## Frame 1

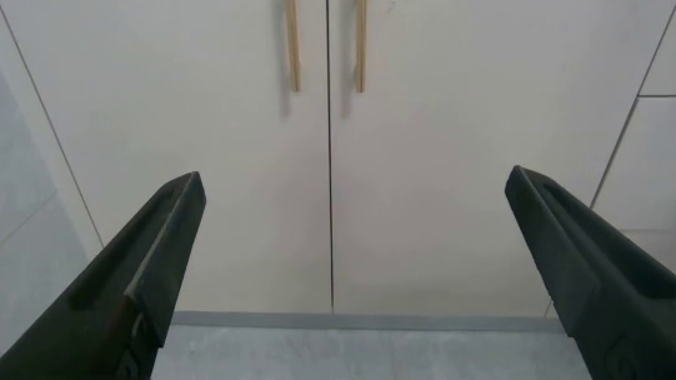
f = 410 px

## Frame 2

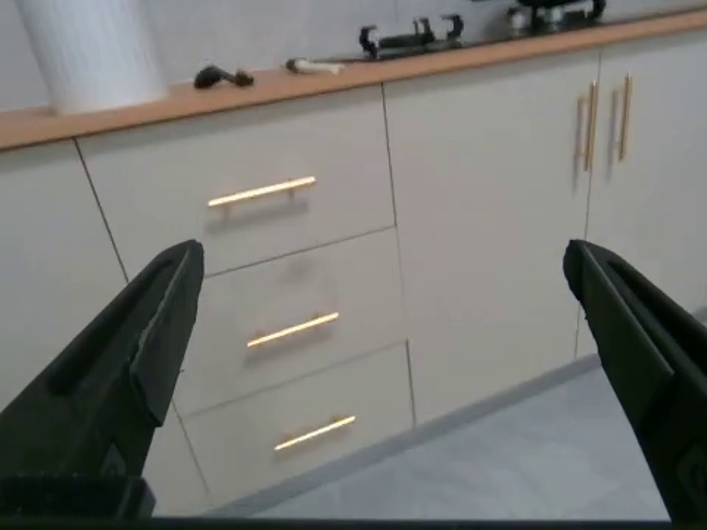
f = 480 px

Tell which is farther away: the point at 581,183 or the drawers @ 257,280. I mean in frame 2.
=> The point at 581,183 lies farther out.
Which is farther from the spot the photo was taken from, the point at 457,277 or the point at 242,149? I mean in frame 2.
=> The point at 457,277, by depth.
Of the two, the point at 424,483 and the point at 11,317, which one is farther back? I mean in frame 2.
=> The farther one is the point at 424,483.
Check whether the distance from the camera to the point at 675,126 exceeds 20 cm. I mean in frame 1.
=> yes
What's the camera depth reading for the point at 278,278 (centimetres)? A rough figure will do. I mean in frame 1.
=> About 71 cm.
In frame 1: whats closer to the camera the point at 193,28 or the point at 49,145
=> The point at 193,28 is closer.
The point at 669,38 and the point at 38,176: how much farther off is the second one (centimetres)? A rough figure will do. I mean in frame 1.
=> 8 cm more distance.
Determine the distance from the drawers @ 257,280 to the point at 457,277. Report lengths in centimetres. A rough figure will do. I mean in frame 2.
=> Approximately 37 cm.
